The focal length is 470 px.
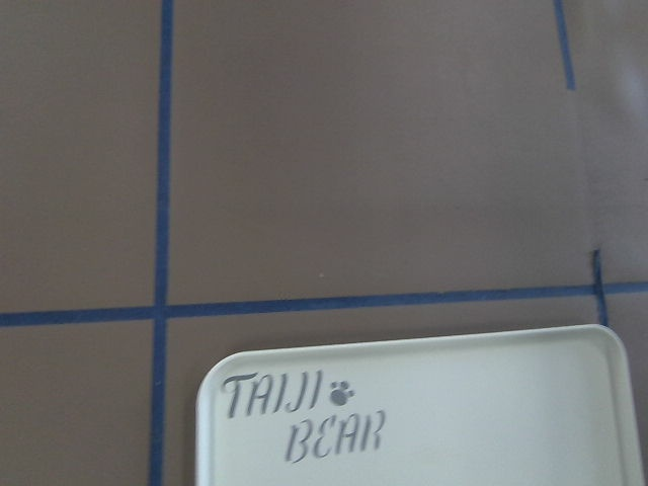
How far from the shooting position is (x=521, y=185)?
455 mm

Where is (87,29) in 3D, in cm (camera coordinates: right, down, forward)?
(-19.8, -18.1, 39.3)

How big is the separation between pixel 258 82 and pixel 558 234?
0.316m

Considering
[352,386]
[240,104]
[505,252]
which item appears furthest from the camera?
[505,252]

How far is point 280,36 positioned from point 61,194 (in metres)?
0.232

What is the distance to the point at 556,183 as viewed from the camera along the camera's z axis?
0.464m

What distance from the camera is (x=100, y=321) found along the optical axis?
0.354 metres

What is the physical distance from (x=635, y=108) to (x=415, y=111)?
25.5cm

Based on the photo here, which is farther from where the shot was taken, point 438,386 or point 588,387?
point 588,387

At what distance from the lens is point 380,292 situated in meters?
0.405

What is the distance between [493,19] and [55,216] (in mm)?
451

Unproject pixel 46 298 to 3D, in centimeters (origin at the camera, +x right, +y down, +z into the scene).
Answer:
(-20.7, 3.9, 34.9)

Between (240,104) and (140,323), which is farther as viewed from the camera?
(240,104)

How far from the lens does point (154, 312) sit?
363mm

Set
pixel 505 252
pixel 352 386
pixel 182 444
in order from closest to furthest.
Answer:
pixel 182 444, pixel 352 386, pixel 505 252

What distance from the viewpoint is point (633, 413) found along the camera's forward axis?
0.430 metres

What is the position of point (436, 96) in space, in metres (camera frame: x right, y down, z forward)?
(0.108, -0.143, 0.453)

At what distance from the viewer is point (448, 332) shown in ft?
1.350

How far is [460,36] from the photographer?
0.471m

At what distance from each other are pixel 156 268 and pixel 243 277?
6.8 centimetres

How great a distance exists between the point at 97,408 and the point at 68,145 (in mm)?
204

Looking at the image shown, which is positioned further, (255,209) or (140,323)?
(255,209)

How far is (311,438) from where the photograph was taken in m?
0.368
